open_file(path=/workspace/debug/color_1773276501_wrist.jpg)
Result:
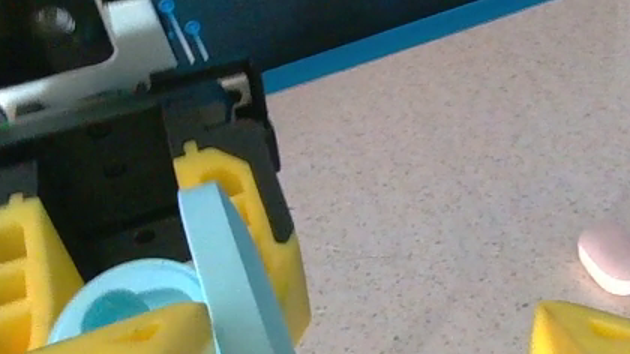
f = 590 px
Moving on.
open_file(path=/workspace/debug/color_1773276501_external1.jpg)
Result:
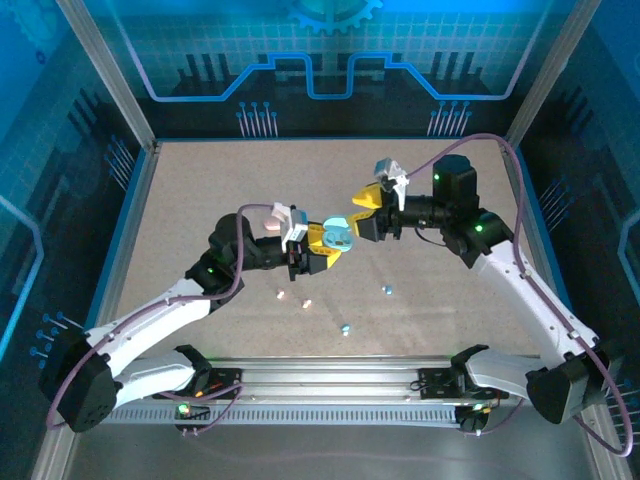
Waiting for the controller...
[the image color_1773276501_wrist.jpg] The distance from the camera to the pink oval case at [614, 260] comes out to 17.6 inches.
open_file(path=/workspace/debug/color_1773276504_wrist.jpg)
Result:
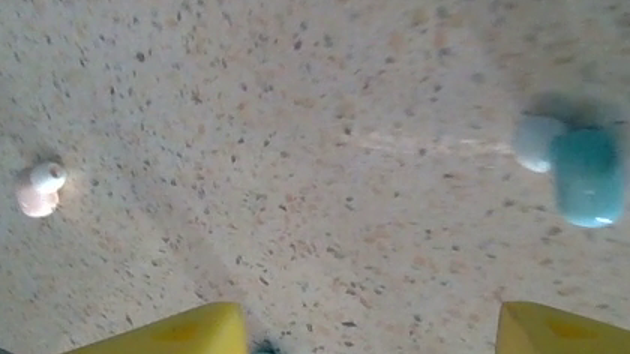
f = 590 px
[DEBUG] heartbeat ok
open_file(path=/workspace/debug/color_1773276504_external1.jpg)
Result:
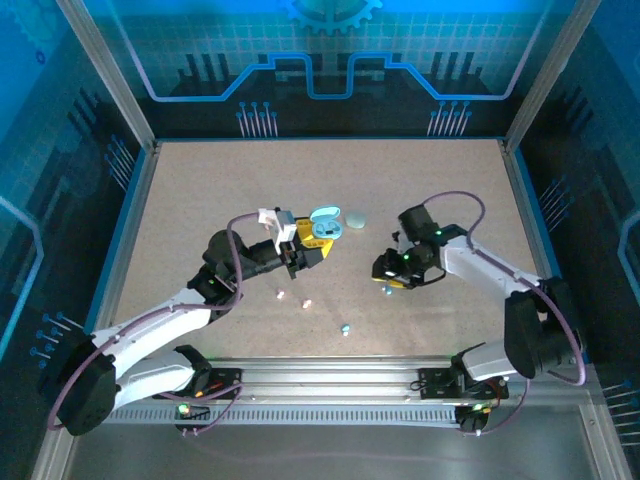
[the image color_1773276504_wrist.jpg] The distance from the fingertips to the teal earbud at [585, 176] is 2.2 inches.
